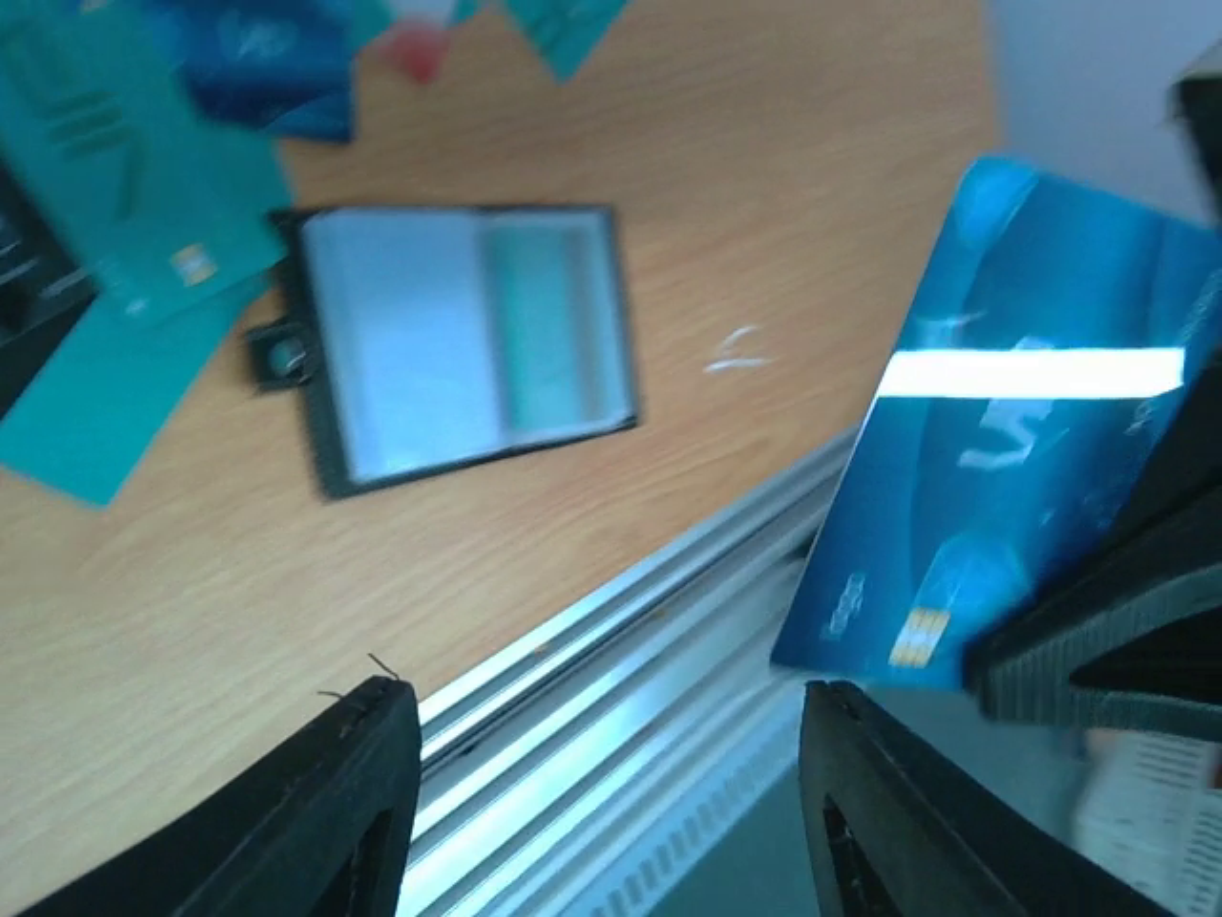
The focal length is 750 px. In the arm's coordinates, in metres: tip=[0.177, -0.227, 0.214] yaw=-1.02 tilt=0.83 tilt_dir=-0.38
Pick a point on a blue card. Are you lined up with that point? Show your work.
Blue card: at (1062, 325)
Where the gripper would land if lowered straight down: (211, 552)
Gap right in the picture ≈ 0.057 m
Gap up in the picture ≈ 0.053 m
Picture right, in the arm's axes = (cos(yaw), sin(yaw)) = (cos(-1.02), sin(-1.02)) = (0.523, -0.852)
Picture up, in the arm's axes = (-sin(yaw), cos(yaw)) = (0.852, 0.523)
Move = gap right * picture right + gap up * picture up = 0.057 * (0.523, -0.852) + 0.053 * (0.852, 0.523) = (0.075, -0.021) m
Target = tip + move = (0.177, -0.227) + (0.075, -0.021) = (0.252, -0.248) m
Length of the move = sqrt(0.075^2 + (-0.021)^2) = 0.078 m
Lined up (within 0.02 m)? 0.078 >= 0.02, so no
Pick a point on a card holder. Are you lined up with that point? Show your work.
Card holder: at (447, 339)
Where the gripper would land if lowered straight down: (211, 552)
Gap right in the picture ≈ 0.080 m
Gap up in the picture ≈ 0.079 m
Picture right, in the arm's axes = (cos(yaw), sin(yaw)) = (cos(-1.02), sin(-1.02)) = (0.523, -0.852)
Picture up, in the arm's axes = (-sin(yaw), cos(yaw)) = (0.852, 0.523)
Move = gap right * picture right + gap up * picture up = 0.080 * (0.523, -0.852) + 0.079 * (0.852, 0.523) = (0.109, -0.027) m
Target = tip + move = (0.177, -0.227) + (0.109, -0.027) = (0.286, -0.254) m
Length of the move = sqrt(0.109^2 + (-0.027)^2) = 0.112 m
Lined up (within 0.02 m)? 0.112 >= 0.02, so no
